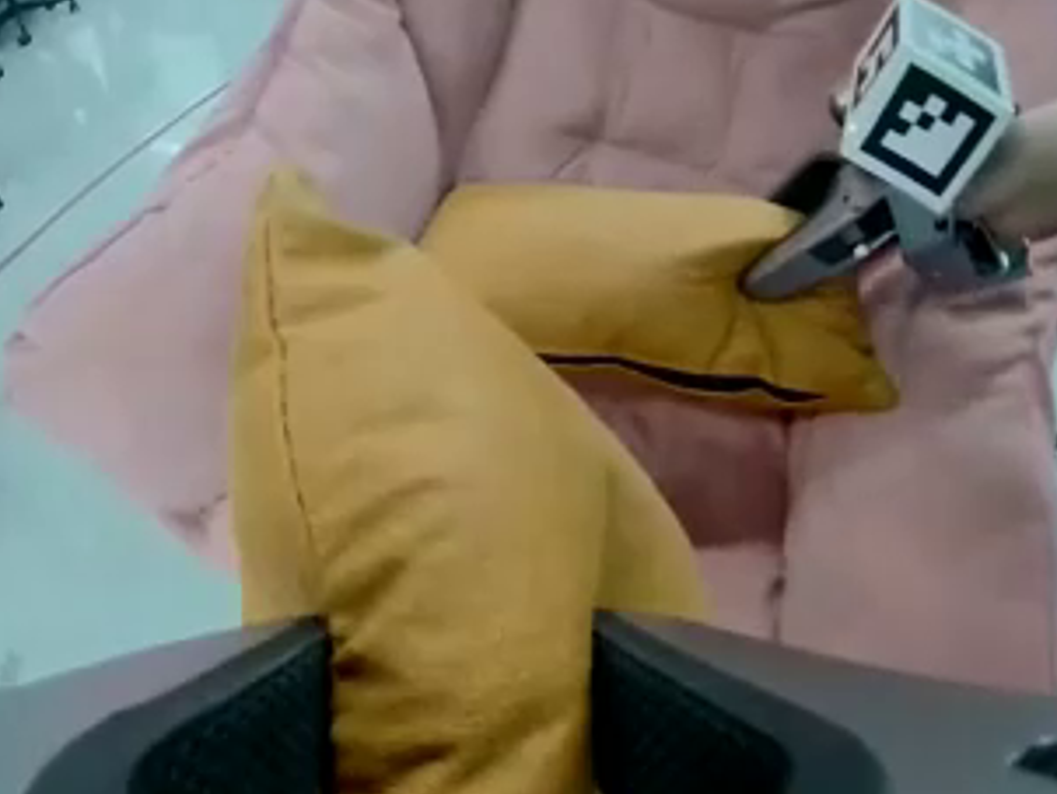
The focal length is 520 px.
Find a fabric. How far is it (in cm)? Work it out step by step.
Position in the image: (610, 278)
Edges: (653, 382), (666, 194)
Span in pixels = sqrt((666 - 653)^2 + (382 - 194)^2) = 188 px
True span ≈ 13.5 cm
Distance = focal length * true span / span in pixels = 520 * 13.5 / 188 = 37.3 cm
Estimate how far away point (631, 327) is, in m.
0.35
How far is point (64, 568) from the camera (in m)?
0.72
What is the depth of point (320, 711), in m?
0.08
